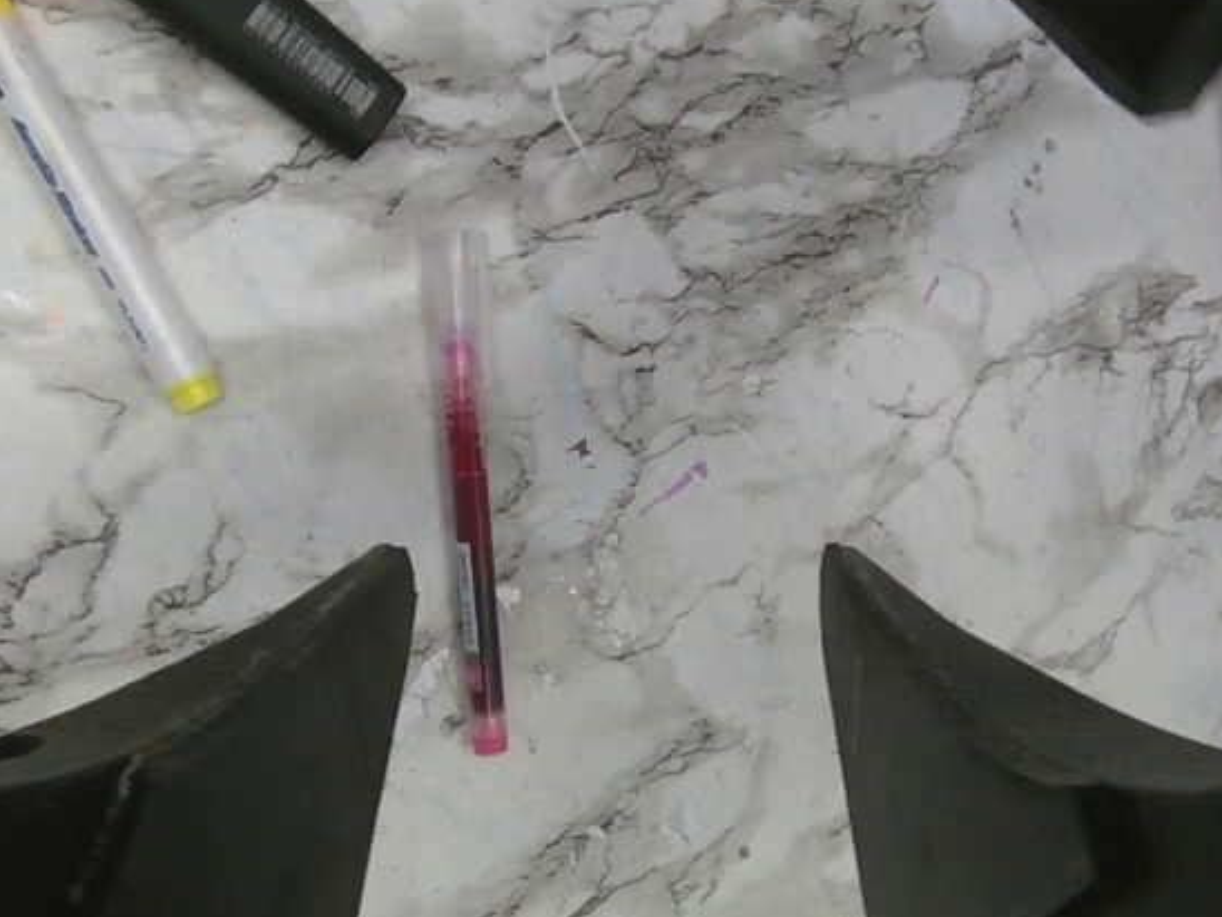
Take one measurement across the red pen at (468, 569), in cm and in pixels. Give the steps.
True size ≈ 14.1 cm
Endpoints: (452, 236), (478, 755)
Size in pixels = √((478 − 452)² + (755 − 236)²) = 520 px
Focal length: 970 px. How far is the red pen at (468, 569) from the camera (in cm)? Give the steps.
Depth = focal length × true size / size in pixels = 970 × 14.1 / 520 = 26.3 cm
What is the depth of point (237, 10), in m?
0.222
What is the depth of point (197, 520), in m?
0.233
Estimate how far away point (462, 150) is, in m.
0.262
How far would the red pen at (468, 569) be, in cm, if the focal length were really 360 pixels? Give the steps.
Depth = focal length × true size / size in pixels = 360 × 14.1 / 520 = 9.8 cm
